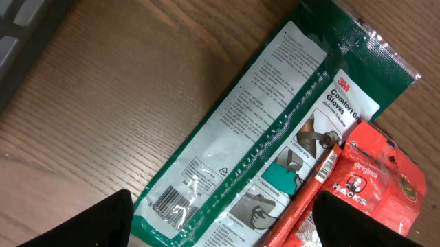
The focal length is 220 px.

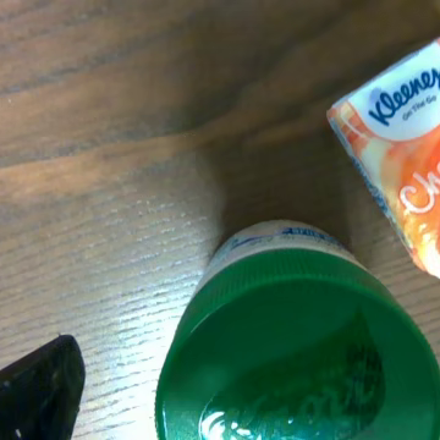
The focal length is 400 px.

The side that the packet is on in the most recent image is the right.
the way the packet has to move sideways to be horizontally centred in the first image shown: left.
